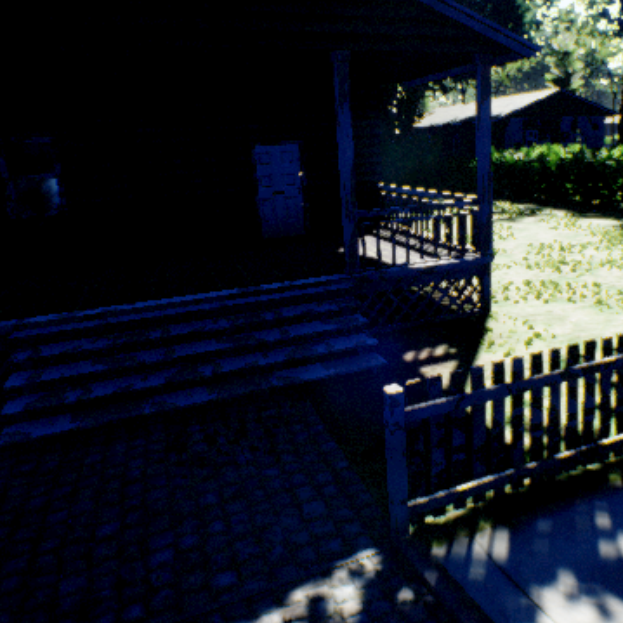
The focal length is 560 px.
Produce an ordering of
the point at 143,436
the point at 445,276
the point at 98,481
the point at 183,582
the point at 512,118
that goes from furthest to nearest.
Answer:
1. the point at 512,118
2. the point at 445,276
3. the point at 143,436
4. the point at 98,481
5. the point at 183,582

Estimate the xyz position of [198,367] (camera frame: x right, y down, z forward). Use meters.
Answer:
(-1.41, 0.67, 7.59)

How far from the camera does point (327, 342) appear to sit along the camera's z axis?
7.99 metres

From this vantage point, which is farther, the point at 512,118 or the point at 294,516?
the point at 512,118

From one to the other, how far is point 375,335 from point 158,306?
3372 millimetres

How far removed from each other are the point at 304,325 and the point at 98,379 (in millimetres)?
2921

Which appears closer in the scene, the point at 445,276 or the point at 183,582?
the point at 183,582

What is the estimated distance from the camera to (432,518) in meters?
4.71

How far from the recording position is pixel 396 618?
12.7 ft

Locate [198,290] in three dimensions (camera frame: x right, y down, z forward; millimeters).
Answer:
(-1701, -372, 8980)

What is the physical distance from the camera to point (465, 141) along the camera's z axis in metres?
46.5

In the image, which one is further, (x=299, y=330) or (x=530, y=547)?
(x=299, y=330)

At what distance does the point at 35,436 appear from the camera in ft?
21.9

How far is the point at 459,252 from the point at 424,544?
6801 mm

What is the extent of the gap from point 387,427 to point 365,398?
2780mm

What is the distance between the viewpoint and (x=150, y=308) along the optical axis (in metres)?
8.05

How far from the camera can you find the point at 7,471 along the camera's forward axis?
6.37 metres

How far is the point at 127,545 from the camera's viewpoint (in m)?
5.00

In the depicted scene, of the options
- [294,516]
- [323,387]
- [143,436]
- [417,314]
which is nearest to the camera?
[294,516]

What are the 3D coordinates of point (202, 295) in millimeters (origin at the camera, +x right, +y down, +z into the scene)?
(-1525, -269, 8316)

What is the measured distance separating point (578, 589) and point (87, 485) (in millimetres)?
4483

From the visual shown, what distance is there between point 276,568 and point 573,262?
36.3 ft

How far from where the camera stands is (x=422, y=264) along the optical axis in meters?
9.13
